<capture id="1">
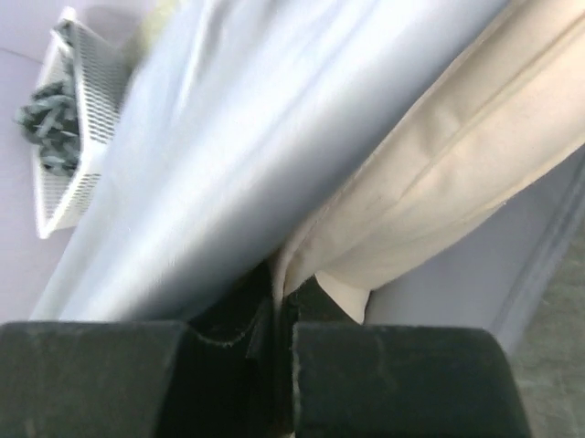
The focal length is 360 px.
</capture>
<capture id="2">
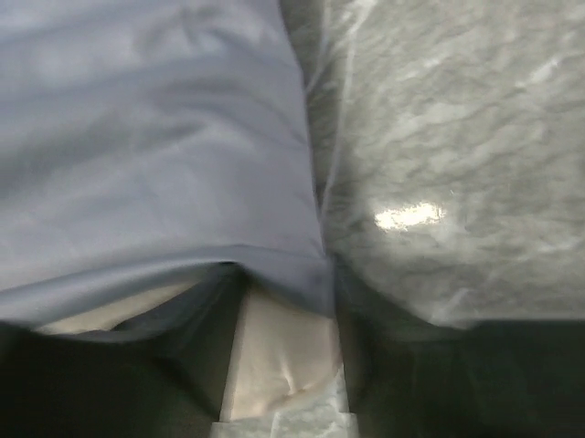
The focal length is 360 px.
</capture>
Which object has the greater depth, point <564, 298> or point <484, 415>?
point <564, 298>
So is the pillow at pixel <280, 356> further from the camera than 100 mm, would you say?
yep
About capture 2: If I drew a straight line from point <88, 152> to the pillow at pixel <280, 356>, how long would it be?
155 mm
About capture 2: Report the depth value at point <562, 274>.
144 mm
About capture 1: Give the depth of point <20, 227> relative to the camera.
693 mm
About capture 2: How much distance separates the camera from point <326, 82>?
214 mm
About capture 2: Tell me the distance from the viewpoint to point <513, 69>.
157 mm
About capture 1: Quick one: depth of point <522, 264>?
221 mm
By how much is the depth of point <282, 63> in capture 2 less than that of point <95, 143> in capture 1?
310 mm
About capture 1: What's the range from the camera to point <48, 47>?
729 mm
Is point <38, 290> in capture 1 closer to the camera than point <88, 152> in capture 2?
nope
